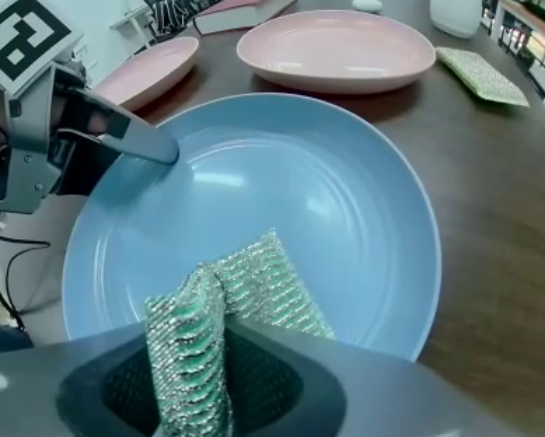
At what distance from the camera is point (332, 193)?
153mm

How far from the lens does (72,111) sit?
10.0 cm

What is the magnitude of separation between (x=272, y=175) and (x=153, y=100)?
240mm

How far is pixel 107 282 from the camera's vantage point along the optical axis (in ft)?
0.42

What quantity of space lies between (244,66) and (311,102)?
0.629 ft

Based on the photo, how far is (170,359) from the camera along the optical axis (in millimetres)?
64

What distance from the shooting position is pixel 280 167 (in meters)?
0.17

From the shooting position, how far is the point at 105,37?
1.94 metres

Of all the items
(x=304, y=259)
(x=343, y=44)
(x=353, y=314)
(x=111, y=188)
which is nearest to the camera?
(x=353, y=314)

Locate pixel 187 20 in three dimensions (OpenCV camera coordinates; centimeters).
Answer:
(-66.1, -192.7, 147.7)

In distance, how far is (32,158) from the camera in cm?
8.0

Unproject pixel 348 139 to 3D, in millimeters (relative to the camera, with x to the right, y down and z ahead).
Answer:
(56, -55, 152)

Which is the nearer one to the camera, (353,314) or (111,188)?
(353,314)

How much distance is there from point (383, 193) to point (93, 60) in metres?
3.87

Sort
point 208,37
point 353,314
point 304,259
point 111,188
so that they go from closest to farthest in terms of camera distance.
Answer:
point 353,314 → point 304,259 → point 111,188 → point 208,37

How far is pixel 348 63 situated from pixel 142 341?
1.111 feet

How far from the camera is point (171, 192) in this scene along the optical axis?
17.0 centimetres

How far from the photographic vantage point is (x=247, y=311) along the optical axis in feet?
0.34

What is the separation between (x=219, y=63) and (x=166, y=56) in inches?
6.17

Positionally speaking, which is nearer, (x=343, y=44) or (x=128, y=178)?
(x=128, y=178)

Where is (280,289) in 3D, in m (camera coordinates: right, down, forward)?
(0.005, 0.037, 0.113)

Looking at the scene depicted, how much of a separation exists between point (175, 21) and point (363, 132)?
239.4cm

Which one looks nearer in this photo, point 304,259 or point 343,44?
point 304,259
